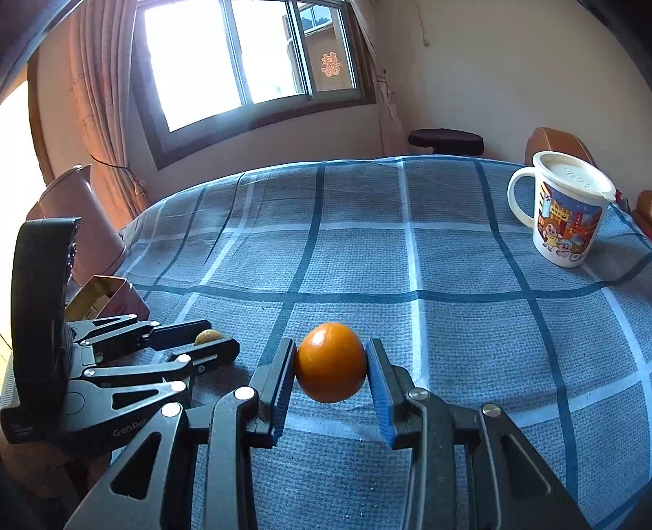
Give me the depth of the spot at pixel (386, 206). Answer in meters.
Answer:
Around 0.273 meters.
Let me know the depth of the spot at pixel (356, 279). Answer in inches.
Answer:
Around 8.4 inches.
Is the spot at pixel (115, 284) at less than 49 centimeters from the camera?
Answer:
Yes.
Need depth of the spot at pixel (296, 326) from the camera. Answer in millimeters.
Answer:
Around 187 millimeters.
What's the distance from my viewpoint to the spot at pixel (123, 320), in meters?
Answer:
Around 0.145 meters.
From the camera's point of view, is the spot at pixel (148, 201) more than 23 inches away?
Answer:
Yes.
